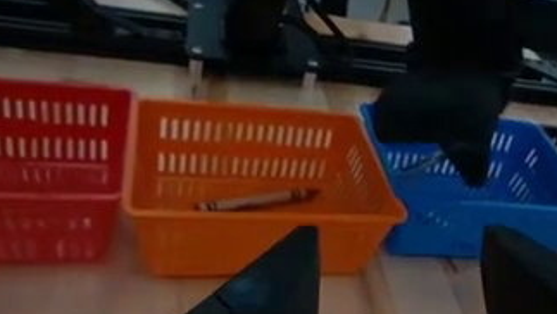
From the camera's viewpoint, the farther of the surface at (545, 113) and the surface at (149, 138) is the surface at (545, 113).
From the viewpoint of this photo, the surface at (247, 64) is 52.4 centimeters away.
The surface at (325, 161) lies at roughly 40.3 centimeters from the camera.
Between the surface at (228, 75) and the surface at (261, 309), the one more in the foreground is the surface at (261, 309).
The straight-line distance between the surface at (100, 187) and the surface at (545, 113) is 45.7 centimeters.
